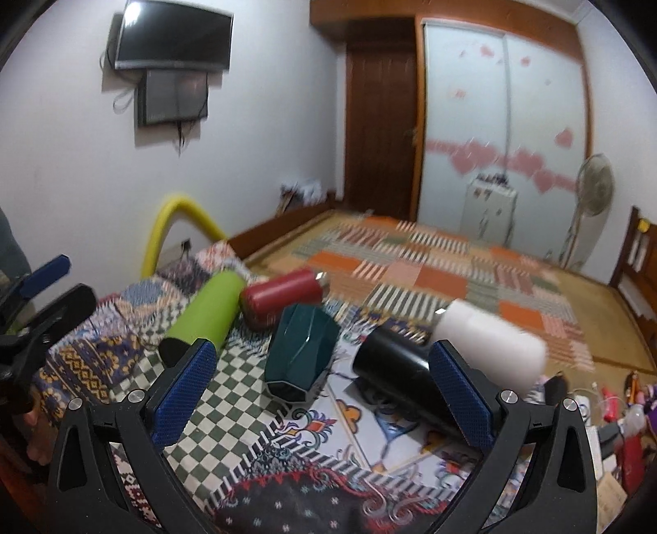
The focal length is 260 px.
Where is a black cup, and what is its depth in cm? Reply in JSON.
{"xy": [393, 369], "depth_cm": 21.2}
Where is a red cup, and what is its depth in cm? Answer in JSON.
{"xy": [283, 294], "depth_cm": 33.4}
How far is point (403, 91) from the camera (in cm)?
204.5
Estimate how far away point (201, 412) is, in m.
0.213
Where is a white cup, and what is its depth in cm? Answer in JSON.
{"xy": [490, 345], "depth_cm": 20.0}
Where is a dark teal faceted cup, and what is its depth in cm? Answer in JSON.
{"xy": [302, 349], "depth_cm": 23.0}
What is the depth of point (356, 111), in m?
2.401
